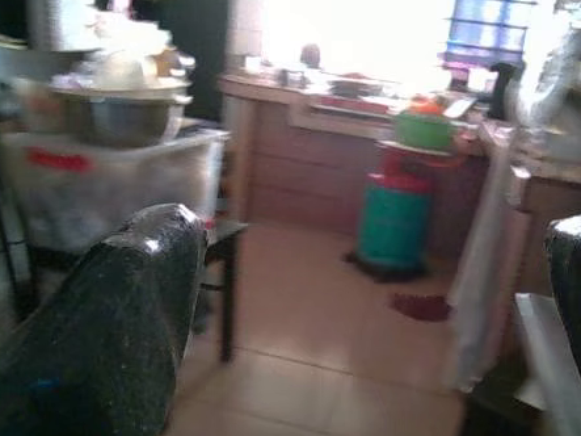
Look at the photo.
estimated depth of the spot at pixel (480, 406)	0.840 meters
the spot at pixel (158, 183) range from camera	1.199 meters
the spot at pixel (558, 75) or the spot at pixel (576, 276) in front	The spot at pixel (576, 276)
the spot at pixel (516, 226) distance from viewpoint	1.195 meters
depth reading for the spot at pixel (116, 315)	0.066 meters
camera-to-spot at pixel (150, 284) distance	0.075 meters
